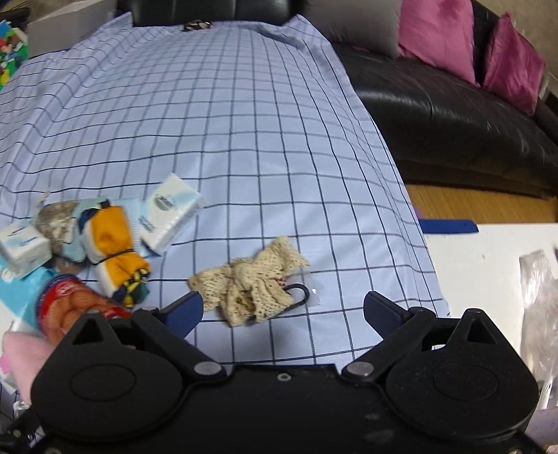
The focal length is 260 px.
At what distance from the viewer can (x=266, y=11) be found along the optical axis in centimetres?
73.8

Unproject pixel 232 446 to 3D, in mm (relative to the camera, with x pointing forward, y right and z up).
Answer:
(37, -10, -41)

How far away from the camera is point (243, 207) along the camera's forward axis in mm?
266

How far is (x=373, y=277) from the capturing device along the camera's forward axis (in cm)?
24.5

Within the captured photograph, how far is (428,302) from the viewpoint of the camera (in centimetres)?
26.1

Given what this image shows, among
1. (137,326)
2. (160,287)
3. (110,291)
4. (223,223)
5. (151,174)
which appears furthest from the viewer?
(151,174)

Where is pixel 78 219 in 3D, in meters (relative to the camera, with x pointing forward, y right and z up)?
(0.184, -0.188, 0.011)

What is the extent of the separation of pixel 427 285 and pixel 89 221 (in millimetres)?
363

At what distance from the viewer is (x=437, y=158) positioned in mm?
672

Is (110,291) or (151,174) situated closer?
(110,291)

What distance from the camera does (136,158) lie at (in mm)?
286

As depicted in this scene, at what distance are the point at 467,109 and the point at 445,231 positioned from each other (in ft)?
1.67

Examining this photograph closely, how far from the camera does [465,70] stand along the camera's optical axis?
0.76 m

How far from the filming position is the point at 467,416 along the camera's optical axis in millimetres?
35

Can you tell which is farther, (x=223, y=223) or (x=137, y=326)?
(x=223, y=223)

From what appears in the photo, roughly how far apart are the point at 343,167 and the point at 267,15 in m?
0.88

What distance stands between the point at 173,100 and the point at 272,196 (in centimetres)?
24.3

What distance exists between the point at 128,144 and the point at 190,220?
15.8 cm

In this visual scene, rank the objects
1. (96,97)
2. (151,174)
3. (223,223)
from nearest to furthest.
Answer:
(223,223), (151,174), (96,97)

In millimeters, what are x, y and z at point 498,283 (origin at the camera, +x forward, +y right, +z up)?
(353, 394, -96)

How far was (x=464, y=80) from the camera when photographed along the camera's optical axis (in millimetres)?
785

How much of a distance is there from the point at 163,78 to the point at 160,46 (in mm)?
227

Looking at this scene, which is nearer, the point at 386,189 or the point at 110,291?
the point at 110,291
